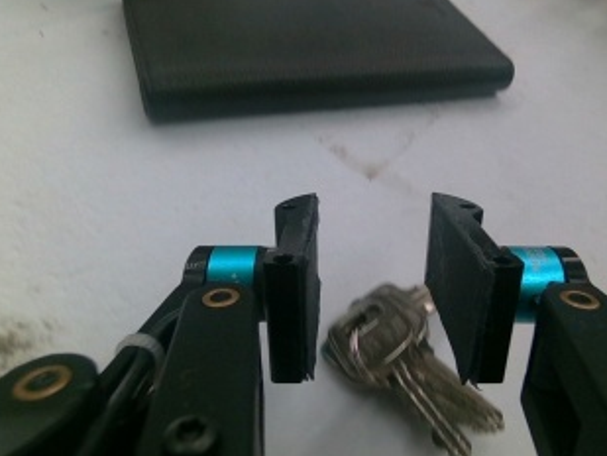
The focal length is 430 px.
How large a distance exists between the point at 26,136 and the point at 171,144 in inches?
1.99

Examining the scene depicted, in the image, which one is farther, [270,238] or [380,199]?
[380,199]

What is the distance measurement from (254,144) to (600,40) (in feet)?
0.99

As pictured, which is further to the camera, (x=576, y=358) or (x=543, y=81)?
(x=543, y=81)

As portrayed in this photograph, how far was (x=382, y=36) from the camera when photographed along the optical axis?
0.717 ft

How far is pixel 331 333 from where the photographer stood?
0.444ft

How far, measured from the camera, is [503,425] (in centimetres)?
12.6

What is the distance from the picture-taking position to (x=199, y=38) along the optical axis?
191mm

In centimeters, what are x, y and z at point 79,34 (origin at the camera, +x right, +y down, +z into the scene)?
(-10.3, -8.9, 20.4)

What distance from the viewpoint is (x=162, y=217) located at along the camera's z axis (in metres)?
0.15

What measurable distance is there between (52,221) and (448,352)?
13.8cm

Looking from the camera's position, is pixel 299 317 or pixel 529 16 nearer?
pixel 299 317

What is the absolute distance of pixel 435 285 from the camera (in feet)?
0.34

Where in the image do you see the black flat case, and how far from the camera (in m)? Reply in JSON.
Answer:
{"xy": [313, 44], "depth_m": 0.203}

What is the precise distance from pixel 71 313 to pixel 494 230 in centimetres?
15.7

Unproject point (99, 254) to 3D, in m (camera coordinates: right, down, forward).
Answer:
(-0.065, 0.008, 0.141)

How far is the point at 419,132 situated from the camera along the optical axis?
0.20 meters

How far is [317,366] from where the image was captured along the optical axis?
0.13m
